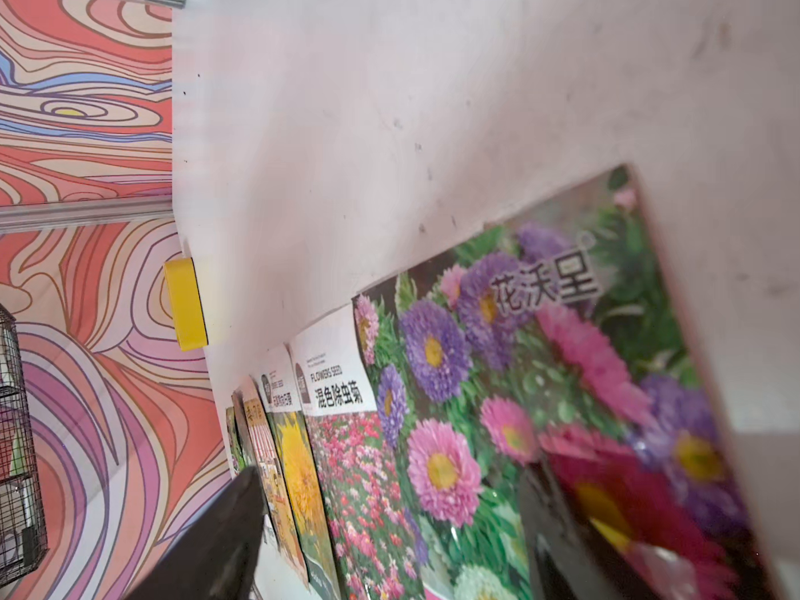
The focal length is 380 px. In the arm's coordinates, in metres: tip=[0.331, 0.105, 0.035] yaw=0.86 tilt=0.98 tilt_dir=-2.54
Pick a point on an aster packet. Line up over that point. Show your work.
Aster packet: pixel (519, 377)
Going straight down, the gripper lands at: (481, 440)
Error right in the image ≈ 0.011 m
Error up in the image ≈ 0.024 m
Image right, in the arm's axes = (cos(yaw), sin(yaw)) = (cos(0.86), sin(0.86)) = (0.652, 0.758)
Image up, in the arm's axes = (-sin(yaw), cos(yaw)) = (-0.758, 0.652)
Move = error right × image right + error up × image up = 0.011 × (0.652, 0.758) + 0.024 × (-0.758, 0.652) = (-0.011, 0.024) m
Goal = tip + move = (0.331, 0.105) + (-0.011, 0.024) = (0.320, 0.129) m
Distance to move = √((-0.011)² + 0.024²) = 0.026 m
Lined up before the move (within 0.02 m)? 0.026 ≥ 0.02, so no
